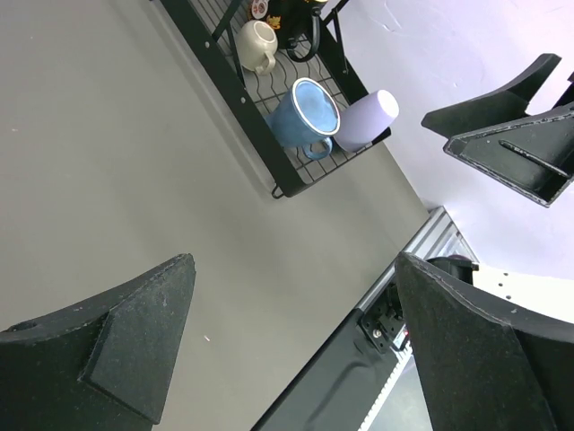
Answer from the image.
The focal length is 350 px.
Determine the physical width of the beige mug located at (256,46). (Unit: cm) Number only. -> 6.6
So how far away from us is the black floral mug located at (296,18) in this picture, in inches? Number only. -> 22.9
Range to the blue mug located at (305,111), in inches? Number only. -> 19.9
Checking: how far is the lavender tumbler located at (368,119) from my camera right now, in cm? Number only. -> 59.5
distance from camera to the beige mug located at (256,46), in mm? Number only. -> 544
